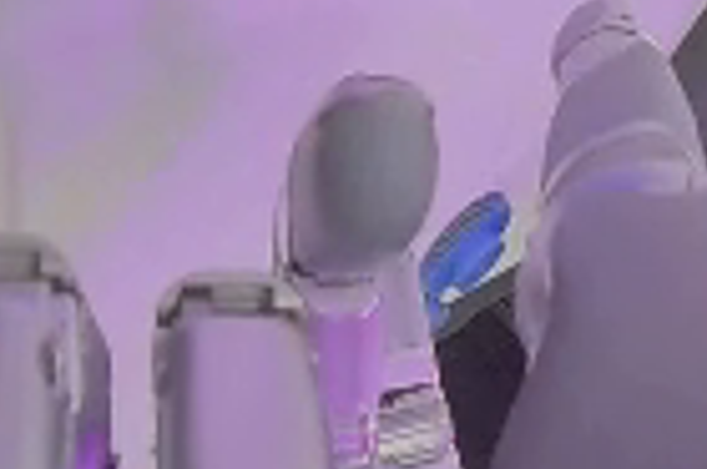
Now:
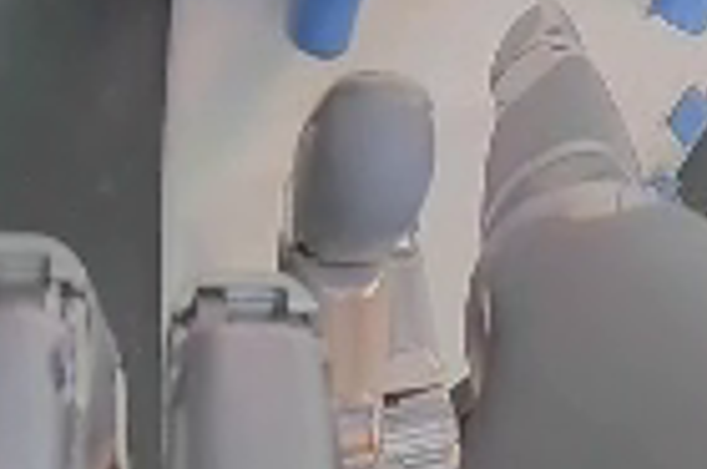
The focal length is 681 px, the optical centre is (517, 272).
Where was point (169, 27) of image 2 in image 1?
out of view
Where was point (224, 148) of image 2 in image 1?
out of view
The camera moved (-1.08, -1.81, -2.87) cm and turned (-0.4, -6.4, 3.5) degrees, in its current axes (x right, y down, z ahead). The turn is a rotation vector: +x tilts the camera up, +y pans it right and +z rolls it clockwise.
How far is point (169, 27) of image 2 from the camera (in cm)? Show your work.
In image 1: out of view, so can't triangulate
Depth by eye ≈ 12.0 cm
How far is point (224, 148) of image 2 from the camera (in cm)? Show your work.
In image 1: out of view, so can't triangulate
Depth by eye ≈ 15.0 cm
